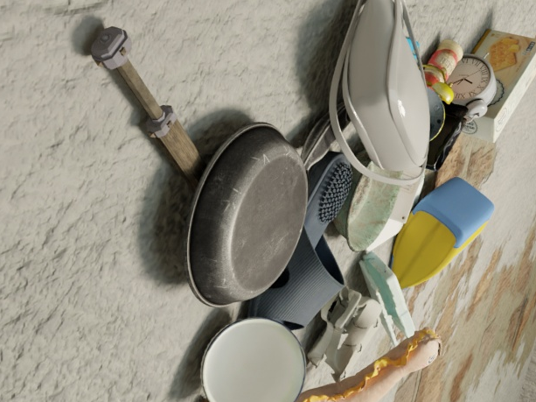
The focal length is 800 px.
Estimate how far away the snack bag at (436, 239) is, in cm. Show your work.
Endpoints: (394, 275), (479, 190)
True size ≈ 20.5 cm
Size in pixels = √((479 − 394)² + (275 − 190)²) = 120 px
Distance from the camera = focal length × true size / size in pixels = 800 × 20.5 / 120 = 136.7 cm
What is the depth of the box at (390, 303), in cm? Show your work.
Endpoints: (369, 251), (404, 338)
True size ≈ 14.9 cm
Size in pixels = √((404 − 369)² + (338 − 251)²) = 94 px
Distance from the camera = focal length × true size / size in pixels = 800 × 14.9 / 94 = 126.8 cm
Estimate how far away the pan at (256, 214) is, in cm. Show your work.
Endpoints: (269, 123), (224, 306)
True size ≈ 20.0 cm
Size in pixels = √((269 − 224)² + (306 − 123)²) = 188 px
Distance from the camera = focal length × true size / size in pixels = 800 × 20.0 / 188 = 85.1 cm
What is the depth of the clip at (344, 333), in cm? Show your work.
Endpoints: (360, 292), (309, 372)
True size ≈ 13.6 cm
Size in pixels = √((360 − 309)² + (372 − 292)²) = 95 px
Distance from the camera = focal length × true size / size in pixels = 800 × 13.6 / 95 = 114.5 cm
